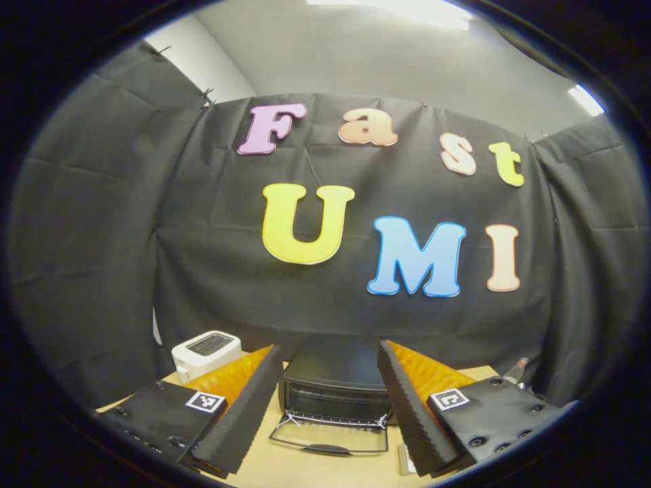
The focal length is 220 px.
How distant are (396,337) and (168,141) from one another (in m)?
1.45

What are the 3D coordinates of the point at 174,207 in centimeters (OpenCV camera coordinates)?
(-70.0, -19.6, 81.8)

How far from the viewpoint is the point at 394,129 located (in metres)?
0.78

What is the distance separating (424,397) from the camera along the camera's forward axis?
65 millimetres

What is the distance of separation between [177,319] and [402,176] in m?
1.21

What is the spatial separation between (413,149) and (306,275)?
72.2 cm

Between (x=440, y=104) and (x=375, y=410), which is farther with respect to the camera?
(x=440, y=104)

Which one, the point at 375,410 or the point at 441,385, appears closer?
the point at 441,385

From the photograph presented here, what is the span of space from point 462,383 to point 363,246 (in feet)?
2.29

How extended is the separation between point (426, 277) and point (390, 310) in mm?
193

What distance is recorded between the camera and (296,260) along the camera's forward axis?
2.523ft

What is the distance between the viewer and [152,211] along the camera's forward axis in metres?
0.73

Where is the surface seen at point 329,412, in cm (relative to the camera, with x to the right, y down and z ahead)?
(1.0, 52.2, 42.0)

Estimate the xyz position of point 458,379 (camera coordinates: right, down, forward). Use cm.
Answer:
(6.8, 7.8, 7.4)

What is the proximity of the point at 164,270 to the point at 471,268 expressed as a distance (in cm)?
130.9

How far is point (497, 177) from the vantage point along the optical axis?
0.72 metres

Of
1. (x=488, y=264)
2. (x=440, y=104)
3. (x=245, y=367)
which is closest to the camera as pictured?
(x=245, y=367)

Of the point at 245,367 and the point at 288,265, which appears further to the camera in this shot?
the point at 288,265

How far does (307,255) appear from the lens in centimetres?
76.8

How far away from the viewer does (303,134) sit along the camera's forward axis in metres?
0.82

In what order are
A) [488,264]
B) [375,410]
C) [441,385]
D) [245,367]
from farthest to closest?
[488,264], [375,410], [245,367], [441,385]

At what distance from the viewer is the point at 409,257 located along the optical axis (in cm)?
74.3

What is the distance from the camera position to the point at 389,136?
0.78 metres
